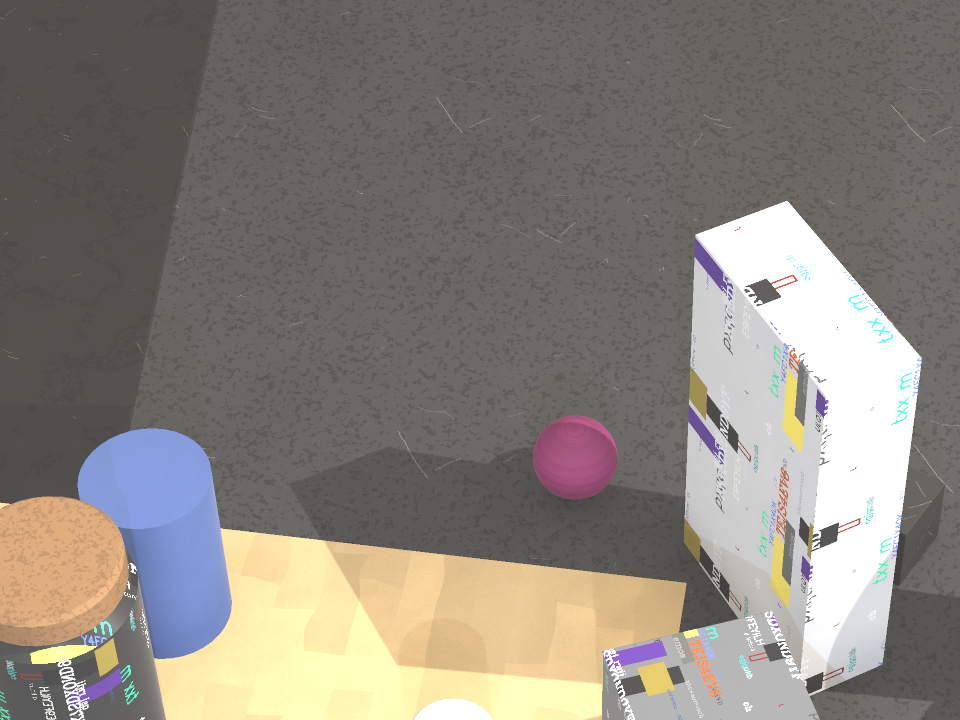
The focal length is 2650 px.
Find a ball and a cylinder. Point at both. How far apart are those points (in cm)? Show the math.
Ball: at (575, 457), depth: about 113.1 cm
Cylinder: at (165, 532), depth: about 104.7 cm
Offset in the image plane: about 16.7 cm
Depth offset = 113.1 - 104.7 = 8.4 cm
Distance = sqrt(offset in the image plane^2 + depth offset^2) = sqrt(16.7^2 + 8.4^2) = 18.7 cm
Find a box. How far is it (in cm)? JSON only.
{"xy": [797, 441], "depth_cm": 98.4}
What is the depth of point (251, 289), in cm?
125.3
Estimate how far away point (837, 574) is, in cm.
102.7
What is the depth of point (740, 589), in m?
1.09
